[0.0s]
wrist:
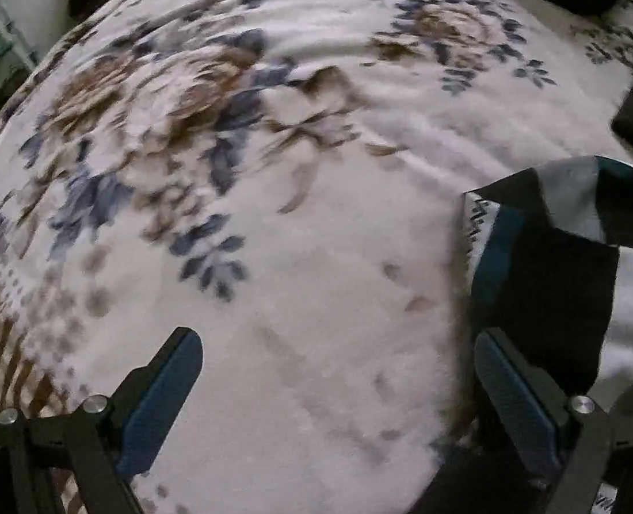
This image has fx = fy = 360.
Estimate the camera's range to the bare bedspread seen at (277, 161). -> 25.6 cm
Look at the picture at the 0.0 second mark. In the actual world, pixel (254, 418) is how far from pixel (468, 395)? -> 12.9 cm
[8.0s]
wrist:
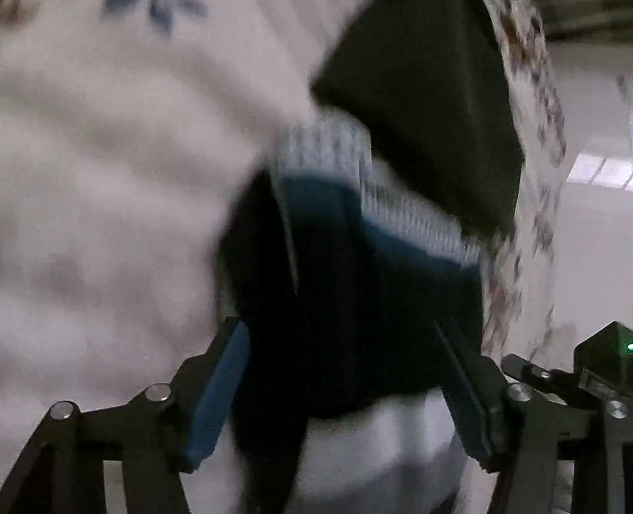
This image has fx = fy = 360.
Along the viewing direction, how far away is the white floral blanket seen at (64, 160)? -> 10.4 cm
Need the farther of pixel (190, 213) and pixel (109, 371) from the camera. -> pixel (190, 213)
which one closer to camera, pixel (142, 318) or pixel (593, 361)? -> pixel (142, 318)
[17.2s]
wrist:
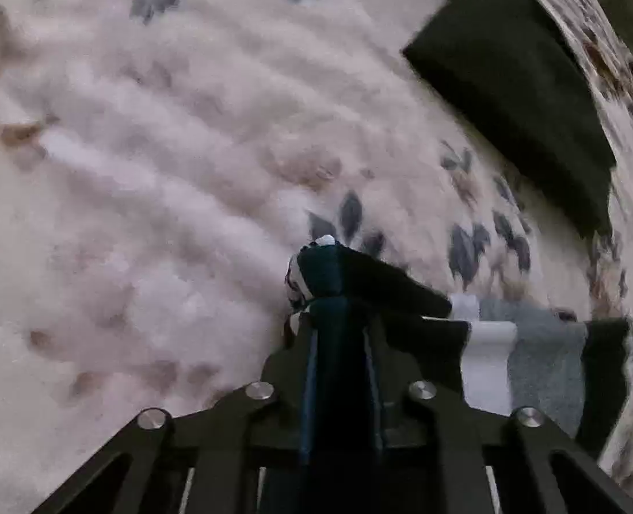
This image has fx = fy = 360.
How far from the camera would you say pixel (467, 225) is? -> 24.6 cm
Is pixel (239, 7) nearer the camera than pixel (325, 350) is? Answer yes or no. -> no
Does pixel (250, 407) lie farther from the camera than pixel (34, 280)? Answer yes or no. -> no
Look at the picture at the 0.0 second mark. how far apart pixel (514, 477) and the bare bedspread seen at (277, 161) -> 27.2 cm
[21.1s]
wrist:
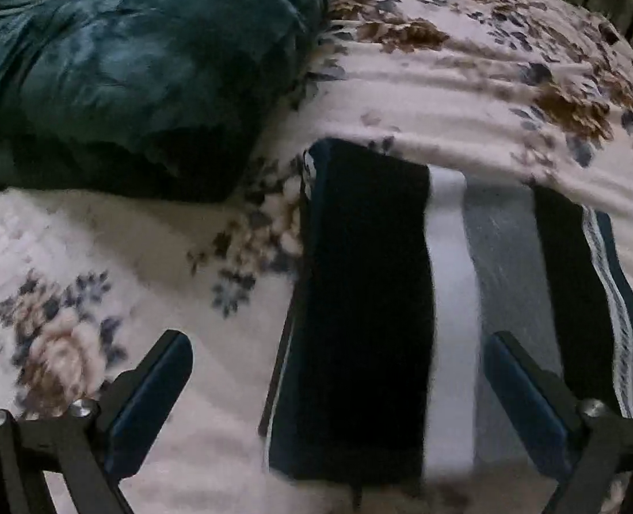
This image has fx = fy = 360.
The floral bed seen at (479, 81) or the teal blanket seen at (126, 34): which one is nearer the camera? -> the teal blanket
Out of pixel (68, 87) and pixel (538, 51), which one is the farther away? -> pixel (538, 51)
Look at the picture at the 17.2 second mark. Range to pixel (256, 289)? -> 17.6 cm
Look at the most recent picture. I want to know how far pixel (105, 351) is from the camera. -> 26.7 cm
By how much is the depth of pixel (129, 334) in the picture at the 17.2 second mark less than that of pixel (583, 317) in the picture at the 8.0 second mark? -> 64.3 cm
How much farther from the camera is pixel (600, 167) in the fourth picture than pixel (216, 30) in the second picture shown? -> 22.0 cm
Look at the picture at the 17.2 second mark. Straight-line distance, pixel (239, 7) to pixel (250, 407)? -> 23.4 cm
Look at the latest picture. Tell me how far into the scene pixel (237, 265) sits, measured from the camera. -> 30.9 cm
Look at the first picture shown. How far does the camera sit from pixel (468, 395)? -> 18.5 cm
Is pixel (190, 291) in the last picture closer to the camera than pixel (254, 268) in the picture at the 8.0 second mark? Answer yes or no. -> no
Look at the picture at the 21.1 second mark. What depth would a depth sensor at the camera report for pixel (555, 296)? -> 21.3 cm
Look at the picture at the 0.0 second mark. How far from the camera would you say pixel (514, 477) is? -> 15.3 cm
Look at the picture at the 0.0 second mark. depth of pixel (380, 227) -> 22.9 cm
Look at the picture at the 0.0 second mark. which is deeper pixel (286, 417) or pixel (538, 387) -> pixel (286, 417)
